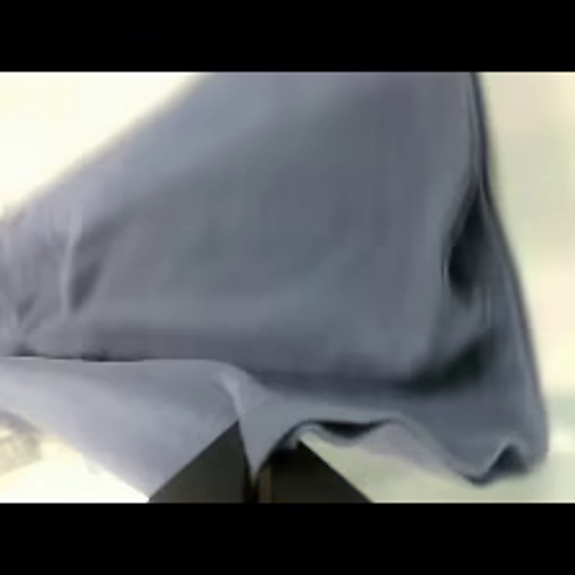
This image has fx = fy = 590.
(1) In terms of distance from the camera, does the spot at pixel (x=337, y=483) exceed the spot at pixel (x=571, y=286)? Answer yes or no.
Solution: No
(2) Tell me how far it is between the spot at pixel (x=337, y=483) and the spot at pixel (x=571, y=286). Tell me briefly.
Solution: roughly 4.9 in
